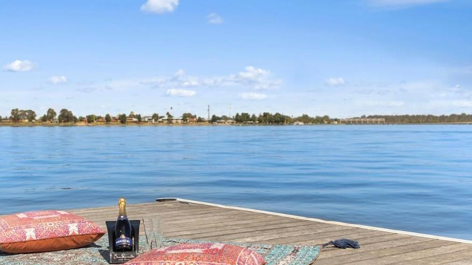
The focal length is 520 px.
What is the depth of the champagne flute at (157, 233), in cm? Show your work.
Edges: (157, 217), (157, 248)
True size ≈ 27.5 cm
Size in pixels = 248 - 217 = 31 px
Depth = focal length · true size / size in pixels = 520 · 27.5 / 31 = 461.3 cm
